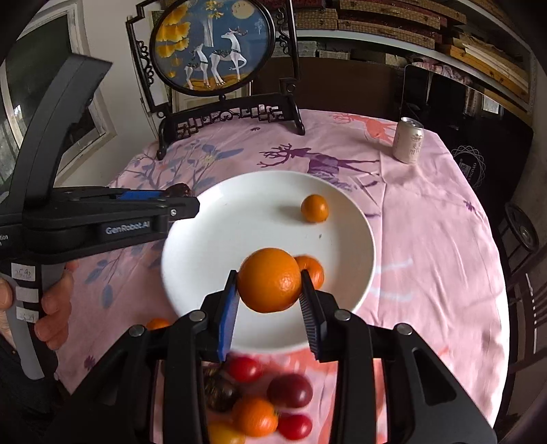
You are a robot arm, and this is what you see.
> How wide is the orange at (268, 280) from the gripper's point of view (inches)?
1.3 in
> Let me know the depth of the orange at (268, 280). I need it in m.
0.102 m
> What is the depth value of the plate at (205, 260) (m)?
0.258 m
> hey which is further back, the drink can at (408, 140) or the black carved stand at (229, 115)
the black carved stand
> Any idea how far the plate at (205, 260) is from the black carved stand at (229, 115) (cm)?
41.8 cm
